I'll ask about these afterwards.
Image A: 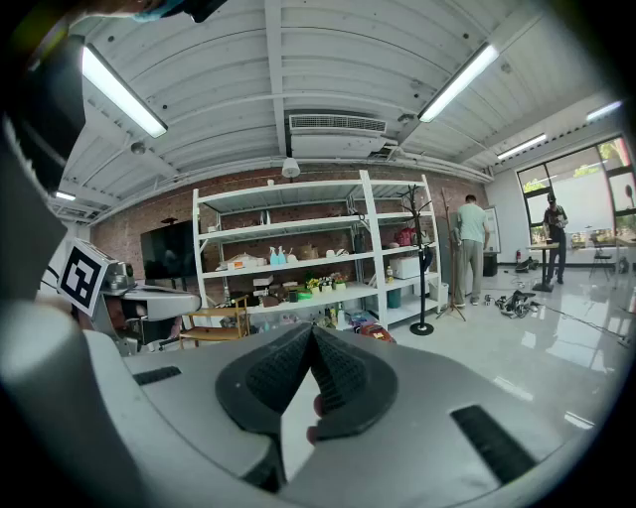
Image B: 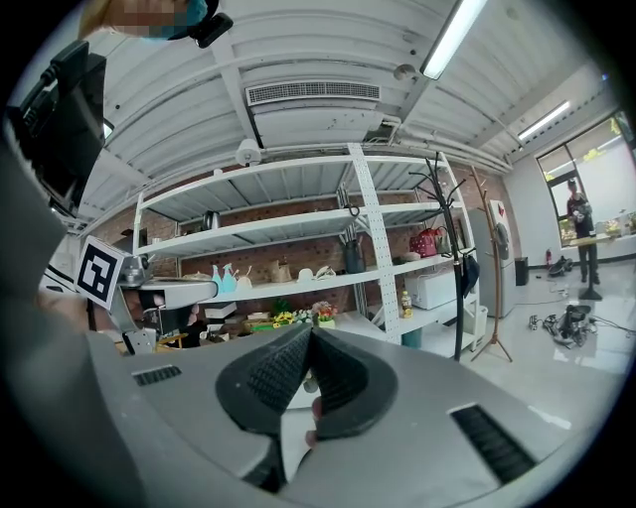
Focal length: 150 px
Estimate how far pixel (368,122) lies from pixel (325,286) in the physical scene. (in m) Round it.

Between pixel (325,286) and pixel (368,122), the distance is 1.7 meters.

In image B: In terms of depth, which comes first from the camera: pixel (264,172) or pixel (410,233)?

Between pixel (410,233) and pixel (264,172), the nearer to the camera turns out to be pixel (264,172).

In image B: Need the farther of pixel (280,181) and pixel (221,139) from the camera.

Measured from the camera, the farther of pixel (280,181) and pixel (221,139) is pixel (221,139).

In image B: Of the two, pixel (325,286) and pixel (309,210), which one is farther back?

In terms of distance to the camera, between pixel (325,286) and pixel (309,210) the larger belongs to pixel (309,210).

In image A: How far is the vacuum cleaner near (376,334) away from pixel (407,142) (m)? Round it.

The direct distance between the vacuum cleaner near (376,334) and pixel (407,142) works out to 2.7 meters.

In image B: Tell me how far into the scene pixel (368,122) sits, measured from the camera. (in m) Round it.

Pixel (368,122) appears at a camera distance of 1.3 meters.

